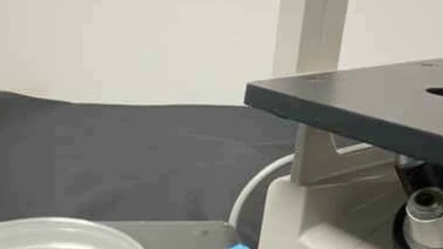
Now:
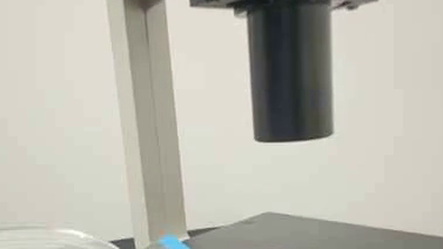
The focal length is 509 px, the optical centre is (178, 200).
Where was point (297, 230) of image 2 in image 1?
out of view
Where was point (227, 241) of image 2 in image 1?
[411, 75]
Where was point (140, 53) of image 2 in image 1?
out of view
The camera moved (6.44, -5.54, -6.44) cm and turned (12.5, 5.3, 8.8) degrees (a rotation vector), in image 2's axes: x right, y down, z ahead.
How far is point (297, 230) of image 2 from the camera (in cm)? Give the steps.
Same point in image 1: out of view, so can't triangulate
Depth by eye: about 41.1 cm
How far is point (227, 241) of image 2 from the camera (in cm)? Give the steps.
Same point in image 1: (411, 75)
Lens distortion: small
Corrected for the turn = (411, 75) rotated by (-12.5, -5.3, -8.8) degrees = (338, 162)
Shift in x = 338 - 227 = 111 px
Pixels from centre = 338 - 178 = 160 px
Depth = (focal length * move right - pixels from centre * move ahead) / shift = (509 * 6.44 - 160 * (-6.44)) / 111 = (3277.96 - (-1030.4)) / 111 = 4308.36 / 111 = 38.8 cm
